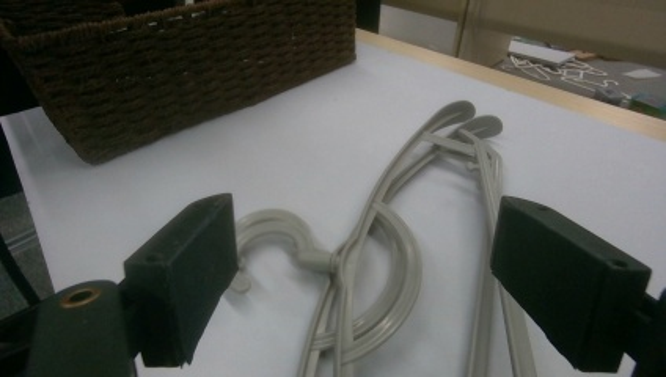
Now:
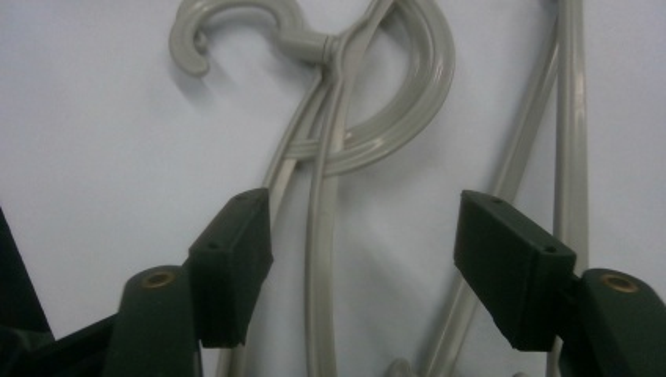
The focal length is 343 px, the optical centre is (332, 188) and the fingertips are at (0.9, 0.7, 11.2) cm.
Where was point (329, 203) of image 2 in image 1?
out of view
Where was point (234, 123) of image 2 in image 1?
[271, 324]
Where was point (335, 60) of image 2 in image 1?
[338, 269]
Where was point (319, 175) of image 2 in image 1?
[339, 363]
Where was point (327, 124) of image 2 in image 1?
[339, 318]
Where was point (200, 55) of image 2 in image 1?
[242, 275]
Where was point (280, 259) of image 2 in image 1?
out of view
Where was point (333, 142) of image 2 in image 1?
[346, 333]
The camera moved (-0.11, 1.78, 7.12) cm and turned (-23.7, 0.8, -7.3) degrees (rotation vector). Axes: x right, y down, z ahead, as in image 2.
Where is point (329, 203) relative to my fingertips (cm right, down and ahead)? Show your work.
Match in image 1: out of view, so can't triangulate
Estimated depth ≈ 14.2 cm
Right of the camera = (x − centre x) × depth ÷ focal length = (329 − 332) × 14.2 ÷ 343 = -0.1 cm
Down from the camera = (y − centre y) × depth ÷ focal length = (203 − 188) × 14.2 ÷ 343 = 0.6 cm
Offset = (right, down, depth) − fingertips = (-0.1, 0.6, 14.2) − (0.9, 0.7, 11.2) = (-1.0, -0.1, 3.0) cm
Is that point where the fingertips would close? no
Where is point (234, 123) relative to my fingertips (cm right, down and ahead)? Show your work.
Match in image 1: (271, 324)
Lens distortion: small
With the camera's turn undone = (271, 324) rotated by (23.7, -0.8, 7.3) degrees = (263, 168)
Parallax in y = 168 − 123 = 45 px
Pixels from centre = 168 − 188 = -20 px
Depth = (focal length × move down − pixels from centre × move ahead) ÷ parallax = (343 × 1.78 − (-20) × 7.12) ÷ 45 = (610.54 − (-142.4)) ÷ 45 = 752.94 ÷ 45 = 16.7 cm
Right of the camera = (x − centre x) × depth ÷ focal length = (234 − 332) × 16.7 ÷ 343 = -4.8 cm
Down from the camera = (y − centre y) × depth ÷ focal length = (123 − 188) × 16.7 ÷ 343 = -3.2 cm
Offset = (right, down, depth) − fingertips = (-4.8, -3.2, 16.7) − (0.9, 0.7, 11.2) = (-5.7, -3.9, 5.5) cm
Is that point where the fingertips would close? no
